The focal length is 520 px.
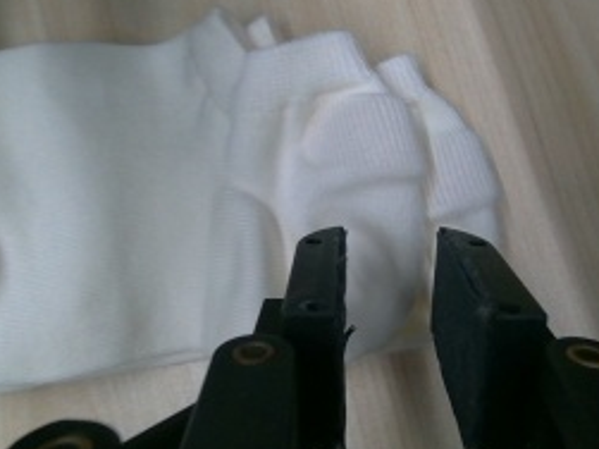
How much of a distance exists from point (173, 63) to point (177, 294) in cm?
6.5

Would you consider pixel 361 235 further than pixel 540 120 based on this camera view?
No

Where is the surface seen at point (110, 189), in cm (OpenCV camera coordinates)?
(-5.0, -0.9, 14.2)

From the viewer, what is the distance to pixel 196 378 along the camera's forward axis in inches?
5.40

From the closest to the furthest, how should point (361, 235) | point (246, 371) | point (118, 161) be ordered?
point (246, 371) < point (361, 235) < point (118, 161)

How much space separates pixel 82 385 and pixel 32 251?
0.124 ft

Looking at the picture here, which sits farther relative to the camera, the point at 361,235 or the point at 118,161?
the point at 118,161

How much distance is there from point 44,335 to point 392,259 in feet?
0.294

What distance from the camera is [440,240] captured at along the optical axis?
0.090m

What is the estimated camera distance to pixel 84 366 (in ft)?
0.449

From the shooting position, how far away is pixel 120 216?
14.1 cm

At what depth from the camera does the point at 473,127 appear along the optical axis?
0.436 feet

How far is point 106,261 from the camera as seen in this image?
0.449 ft

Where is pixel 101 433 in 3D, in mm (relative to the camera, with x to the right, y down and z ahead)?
(-22, 23, 59)

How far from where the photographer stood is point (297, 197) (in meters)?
0.118

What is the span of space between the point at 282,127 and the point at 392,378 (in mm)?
68

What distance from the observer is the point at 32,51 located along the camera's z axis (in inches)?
5.69

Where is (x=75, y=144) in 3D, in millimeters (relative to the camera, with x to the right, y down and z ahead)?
(-59, -21, 143)

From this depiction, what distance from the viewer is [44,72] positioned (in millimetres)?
145

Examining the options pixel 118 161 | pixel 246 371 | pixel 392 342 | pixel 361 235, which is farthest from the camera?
pixel 118 161

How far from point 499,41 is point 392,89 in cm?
3.7

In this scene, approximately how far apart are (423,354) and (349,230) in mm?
44
